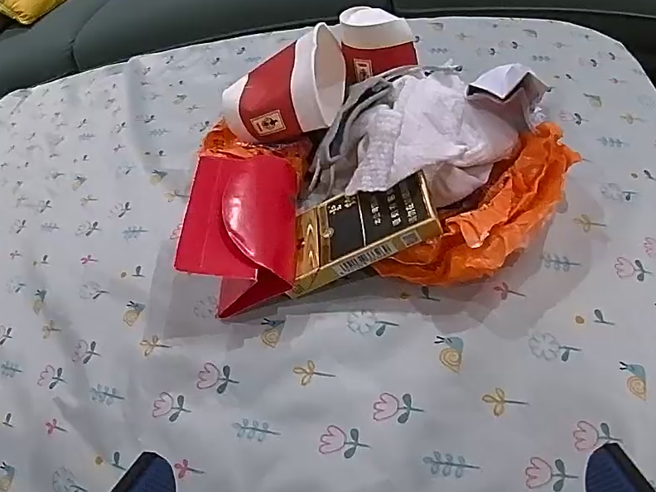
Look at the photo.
**For the longest reach from an image edge to the orange wrapper, should the arm enter from the right or left edge? Answer in JSON.**
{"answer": "left"}

**If a caption for this image read 'the red envelope is on the left, the orange wrapper is on the right', would the caption contain an error? Answer in JSON.**
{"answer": "no"}

